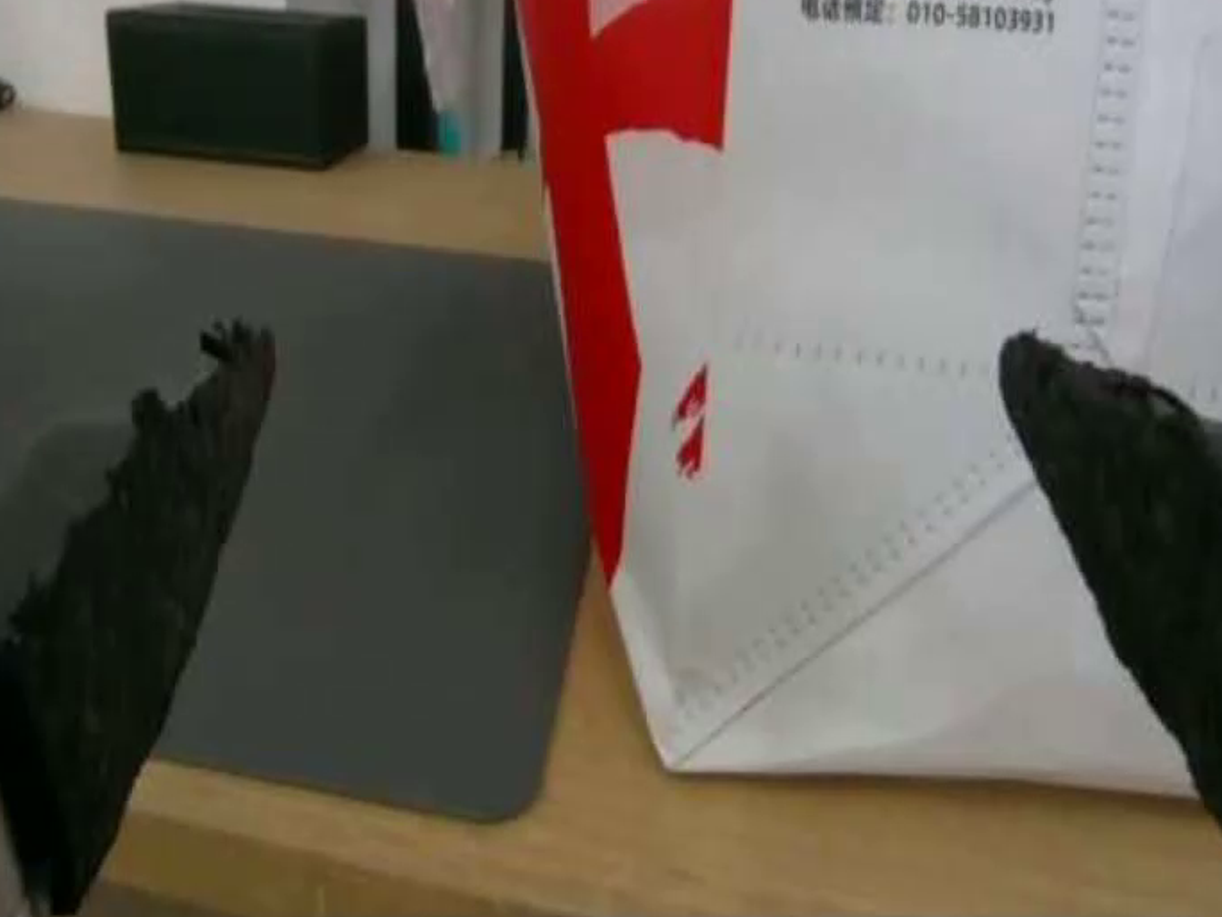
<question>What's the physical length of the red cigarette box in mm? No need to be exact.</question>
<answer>I can't find the red cigarette box in this picture.</answer>
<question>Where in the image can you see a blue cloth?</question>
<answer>I can't spot any blue cloth.</answer>
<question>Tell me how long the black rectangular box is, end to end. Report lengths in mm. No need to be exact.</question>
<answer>~229mm</answer>
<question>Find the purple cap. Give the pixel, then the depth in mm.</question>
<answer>I don't see any purple cap in this image.</answer>
